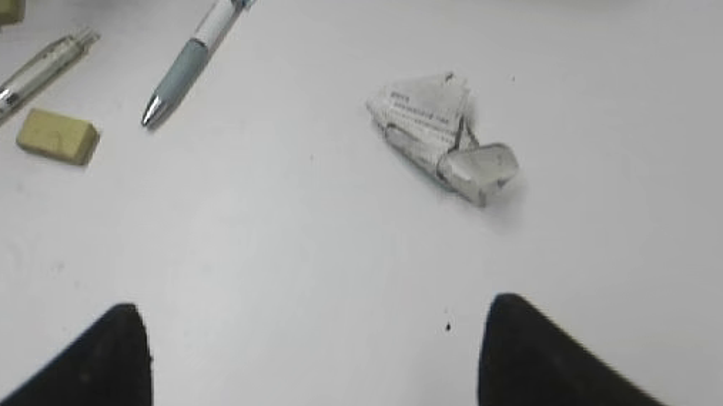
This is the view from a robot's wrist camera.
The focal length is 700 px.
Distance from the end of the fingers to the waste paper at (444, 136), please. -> Around 226 millimetres
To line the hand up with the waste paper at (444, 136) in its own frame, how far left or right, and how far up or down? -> Right by 64 millimetres, down by 33 millimetres
